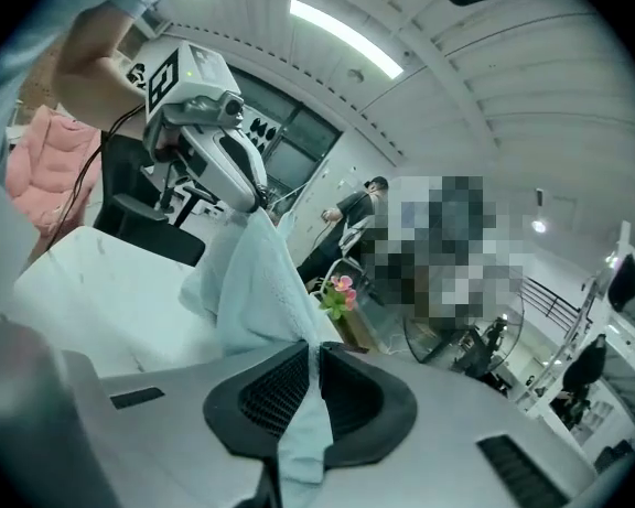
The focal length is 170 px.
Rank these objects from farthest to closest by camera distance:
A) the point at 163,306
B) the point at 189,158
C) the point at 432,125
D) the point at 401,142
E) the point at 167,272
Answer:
the point at 401,142, the point at 432,125, the point at 167,272, the point at 163,306, the point at 189,158

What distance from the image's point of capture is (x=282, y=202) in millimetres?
3044

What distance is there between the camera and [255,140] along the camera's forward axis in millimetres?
2590

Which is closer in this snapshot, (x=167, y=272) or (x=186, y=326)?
(x=186, y=326)

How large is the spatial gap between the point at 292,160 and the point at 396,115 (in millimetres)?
1894

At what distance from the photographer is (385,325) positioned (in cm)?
229.5

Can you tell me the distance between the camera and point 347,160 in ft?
9.004

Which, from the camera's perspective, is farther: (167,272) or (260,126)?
(260,126)

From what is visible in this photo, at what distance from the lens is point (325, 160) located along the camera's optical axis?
2.687 metres

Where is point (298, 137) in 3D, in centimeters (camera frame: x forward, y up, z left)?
(274.3, 217.4, 35.0)

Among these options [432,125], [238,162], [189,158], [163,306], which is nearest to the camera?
[189,158]

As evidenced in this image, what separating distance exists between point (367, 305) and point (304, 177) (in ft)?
8.453

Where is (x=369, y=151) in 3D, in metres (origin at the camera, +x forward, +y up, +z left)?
(2.762, 1.904, -0.968)

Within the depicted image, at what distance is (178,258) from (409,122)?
3.079 m

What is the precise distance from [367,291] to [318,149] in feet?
9.878

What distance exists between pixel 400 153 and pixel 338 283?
3.470 m

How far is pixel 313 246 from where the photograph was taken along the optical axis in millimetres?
2758

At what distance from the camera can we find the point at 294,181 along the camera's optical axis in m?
3.008

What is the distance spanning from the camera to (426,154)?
230.9 cm

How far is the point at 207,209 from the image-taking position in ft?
7.877

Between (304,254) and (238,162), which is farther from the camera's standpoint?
(304,254)

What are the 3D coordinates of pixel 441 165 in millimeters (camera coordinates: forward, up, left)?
(2054, 1362, -1890)

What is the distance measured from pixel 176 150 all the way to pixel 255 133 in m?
3.338
